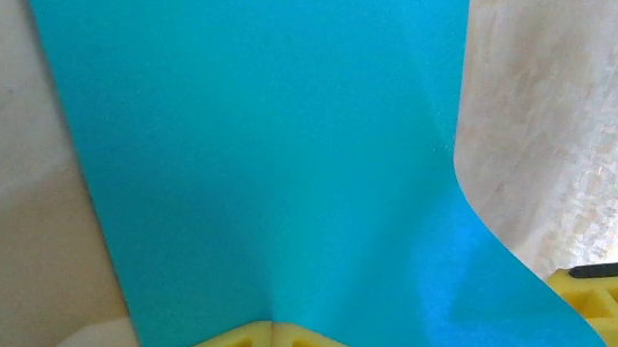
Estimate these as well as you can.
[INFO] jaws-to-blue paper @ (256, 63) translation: left 0.3 cm, up 5.8 cm and forward 0.3 cm
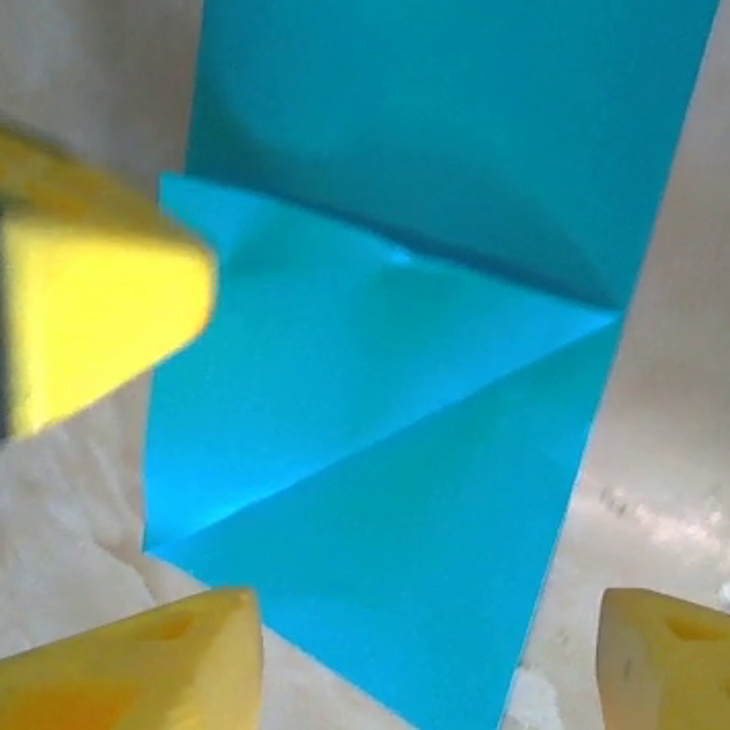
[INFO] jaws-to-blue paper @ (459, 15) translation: right 0.5 cm, up 6.0 cm and forward 7.4 cm
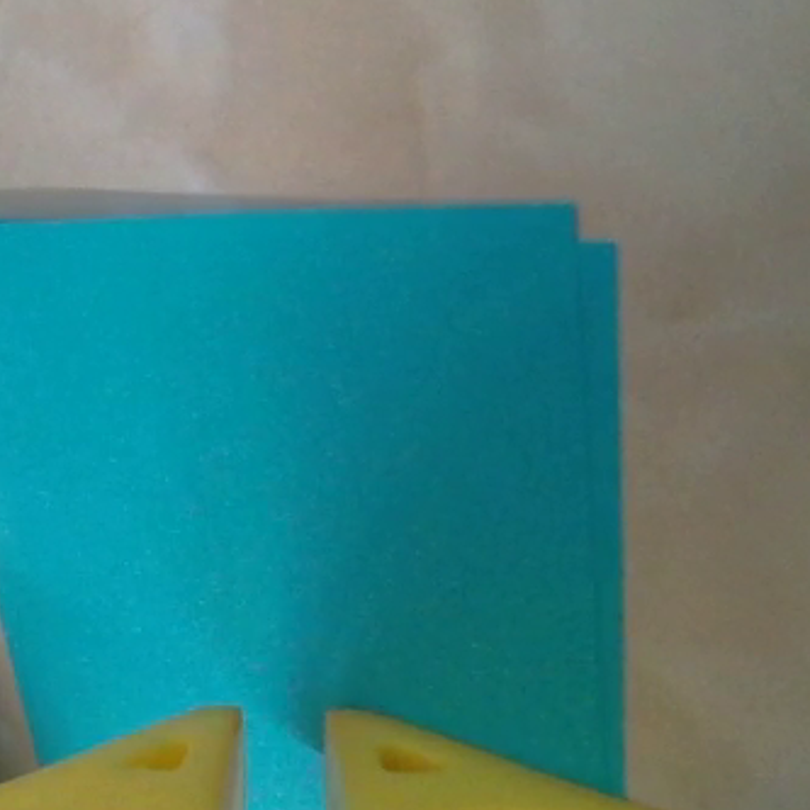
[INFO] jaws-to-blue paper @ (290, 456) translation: left 0.0 cm, up 3.1 cm and forward 0.5 cm
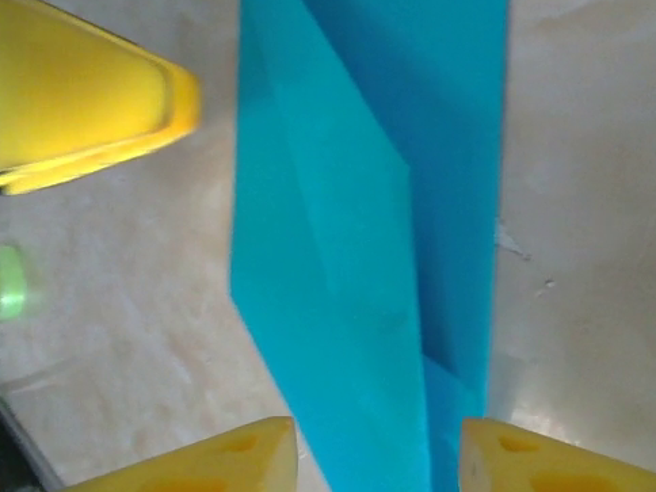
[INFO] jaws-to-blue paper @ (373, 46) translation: left 0.1 cm, up 5.8 cm and forward 7.7 cm
